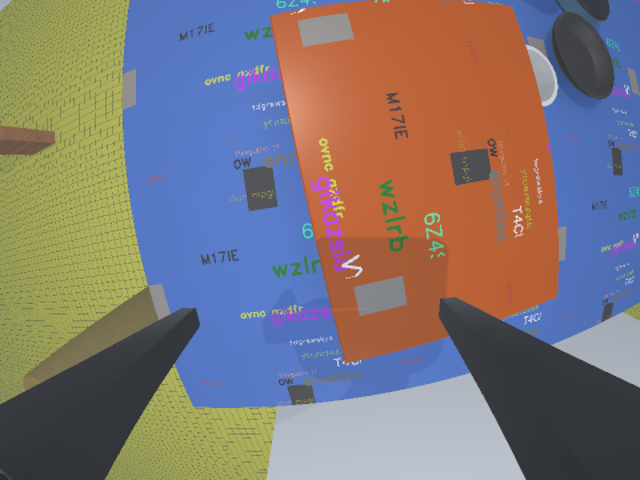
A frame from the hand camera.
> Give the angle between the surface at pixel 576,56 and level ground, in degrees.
0
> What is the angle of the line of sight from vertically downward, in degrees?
11
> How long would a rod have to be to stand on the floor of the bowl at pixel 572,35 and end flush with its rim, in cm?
2
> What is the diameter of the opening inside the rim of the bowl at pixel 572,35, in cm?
10
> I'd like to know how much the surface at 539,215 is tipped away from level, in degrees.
0
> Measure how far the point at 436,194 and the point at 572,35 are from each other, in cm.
30
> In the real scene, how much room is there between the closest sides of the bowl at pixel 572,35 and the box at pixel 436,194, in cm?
11
